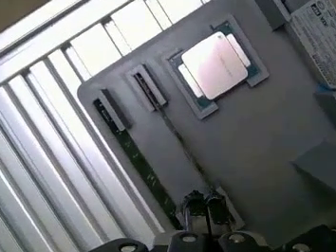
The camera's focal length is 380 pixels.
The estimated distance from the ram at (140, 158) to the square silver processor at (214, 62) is 9.4 centimeters.
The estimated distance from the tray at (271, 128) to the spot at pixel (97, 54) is 15.3 centimeters.
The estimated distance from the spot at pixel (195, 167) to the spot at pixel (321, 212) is 10.9 centimeters.
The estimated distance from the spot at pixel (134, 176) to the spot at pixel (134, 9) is 13.6 centimeters.
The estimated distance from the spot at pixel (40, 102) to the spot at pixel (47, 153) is 4.2 centimeters.
